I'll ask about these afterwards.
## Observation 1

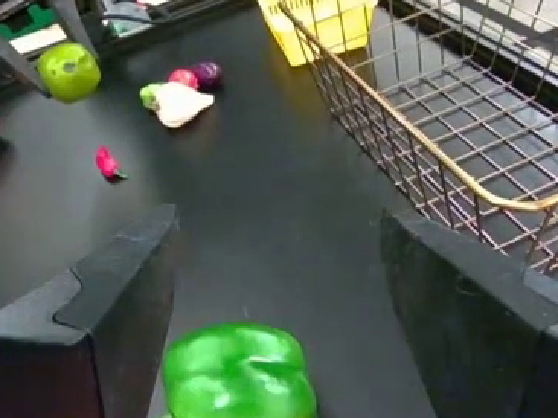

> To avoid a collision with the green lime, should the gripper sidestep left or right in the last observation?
right
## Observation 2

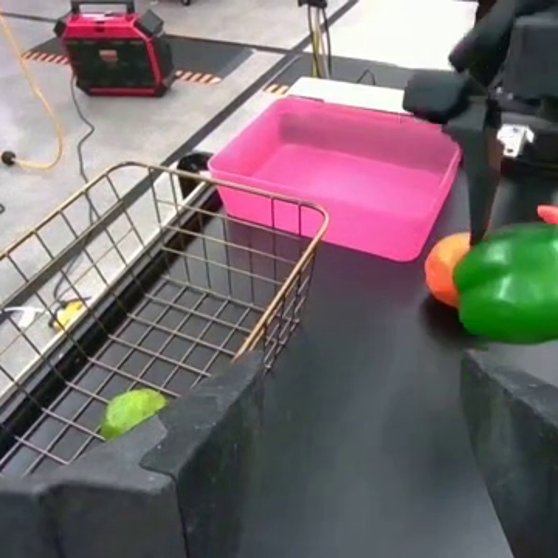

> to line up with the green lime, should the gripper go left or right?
left
